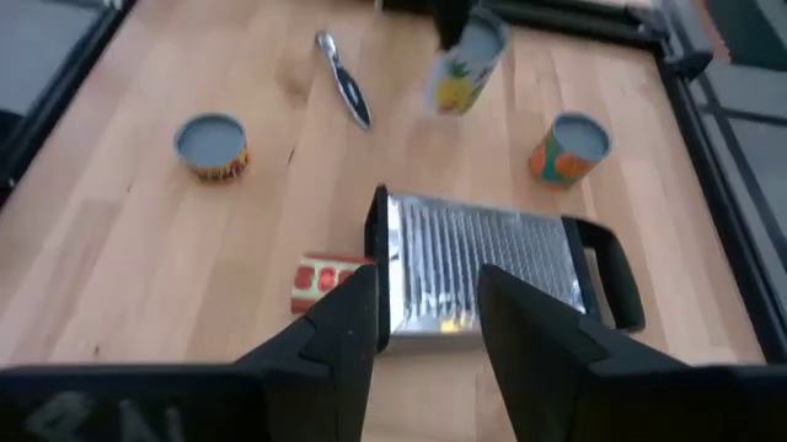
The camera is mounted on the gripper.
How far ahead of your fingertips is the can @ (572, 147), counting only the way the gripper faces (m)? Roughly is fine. approx. 0.31 m
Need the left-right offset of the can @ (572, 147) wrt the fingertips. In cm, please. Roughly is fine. right by 17 cm
